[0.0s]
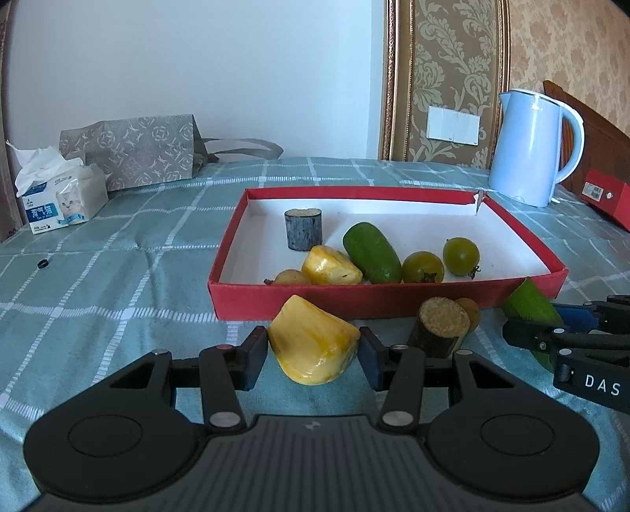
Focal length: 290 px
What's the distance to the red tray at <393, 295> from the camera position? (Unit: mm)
191

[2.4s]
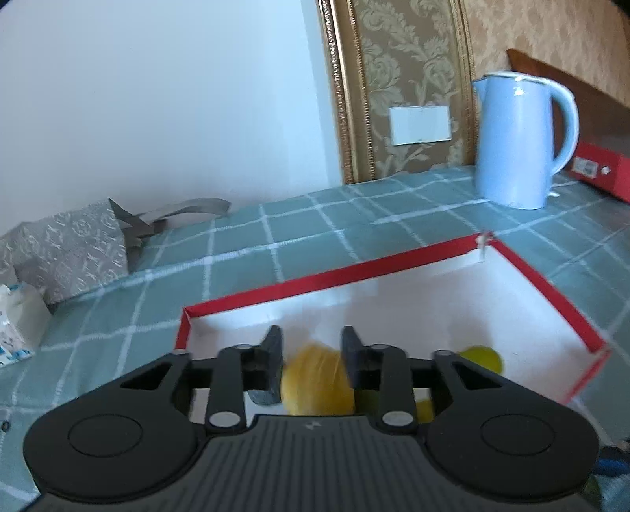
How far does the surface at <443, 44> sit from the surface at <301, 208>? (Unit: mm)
560

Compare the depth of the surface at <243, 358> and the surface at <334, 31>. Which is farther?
surface at <334, 31>

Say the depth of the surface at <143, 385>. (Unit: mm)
74

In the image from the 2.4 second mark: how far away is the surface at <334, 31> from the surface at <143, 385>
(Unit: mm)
633

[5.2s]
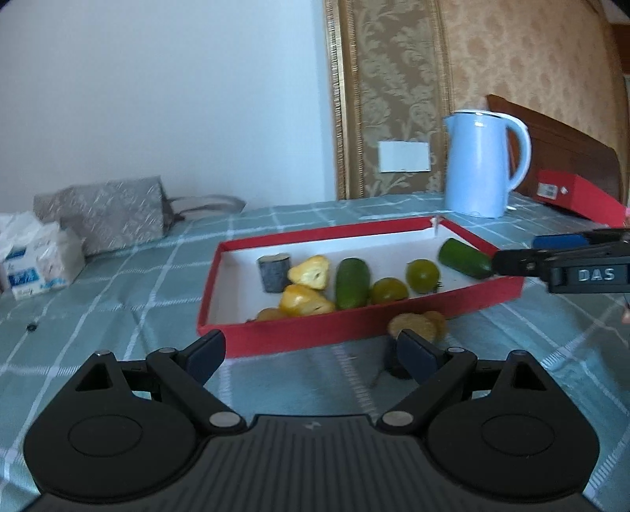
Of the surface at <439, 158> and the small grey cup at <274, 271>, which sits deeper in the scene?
surface at <439, 158>

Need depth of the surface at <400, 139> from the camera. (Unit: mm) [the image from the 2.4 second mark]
618

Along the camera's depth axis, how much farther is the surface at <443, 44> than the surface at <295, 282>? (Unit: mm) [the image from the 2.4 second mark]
264

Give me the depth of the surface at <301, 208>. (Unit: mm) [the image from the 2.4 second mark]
493

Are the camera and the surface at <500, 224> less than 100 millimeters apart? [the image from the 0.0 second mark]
Nope.

